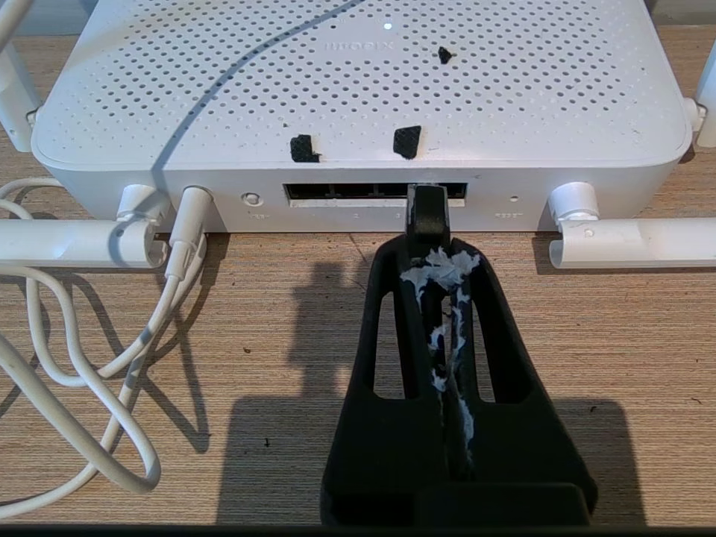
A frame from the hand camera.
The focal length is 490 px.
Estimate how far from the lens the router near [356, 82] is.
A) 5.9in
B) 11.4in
A
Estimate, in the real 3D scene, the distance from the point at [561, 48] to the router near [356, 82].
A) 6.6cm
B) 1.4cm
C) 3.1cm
A
